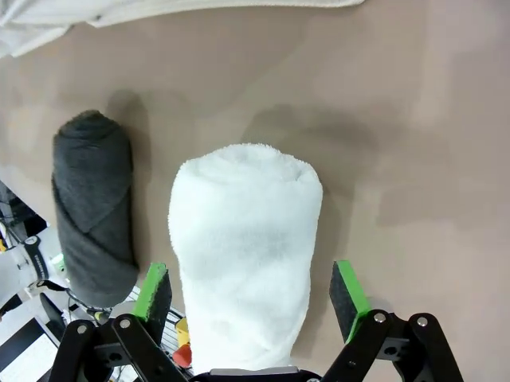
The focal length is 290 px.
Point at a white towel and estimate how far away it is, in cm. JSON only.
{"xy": [243, 216], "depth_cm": 13.7}
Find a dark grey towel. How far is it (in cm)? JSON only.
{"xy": [92, 167], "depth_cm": 21.2}
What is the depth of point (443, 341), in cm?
7.8
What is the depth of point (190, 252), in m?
0.146
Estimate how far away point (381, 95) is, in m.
0.152
